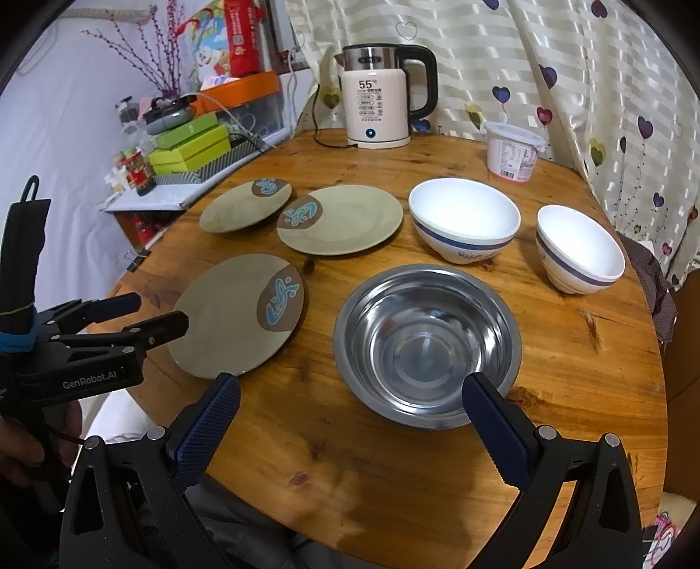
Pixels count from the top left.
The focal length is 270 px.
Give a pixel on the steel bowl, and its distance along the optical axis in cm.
(427, 342), 20.5 cm
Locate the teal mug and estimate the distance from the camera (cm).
This photo doesn't show any teal mug.
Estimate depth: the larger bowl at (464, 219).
25.9 cm
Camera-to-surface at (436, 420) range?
13.2 cm
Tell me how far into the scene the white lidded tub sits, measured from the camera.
33.4 cm
